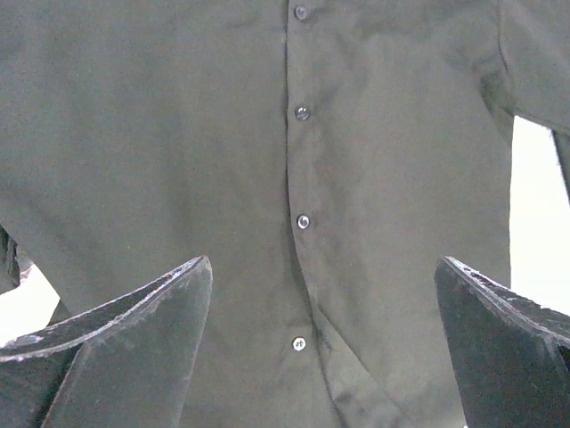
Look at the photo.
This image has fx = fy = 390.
Ranking the point at (552, 326) and the point at (434, 294) by distance from the camera, which comes out farther?
1. the point at (552, 326) 2. the point at (434, 294)
2.
Which is closer to where the photo was taken from, the point at (490, 264) or the point at (110, 39)?
1. the point at (490, 264) 2. the point at (110, 39)
2.
Estimate the camera's range to the button placket at (302, 220).
1. 58.2 cm 2. 36.3 cm
2.
Compute the norm of the vector from the button placket at (302, 220) to the point at (434, 294).
1. 17.3 cm 2. 27.6 cm
1.
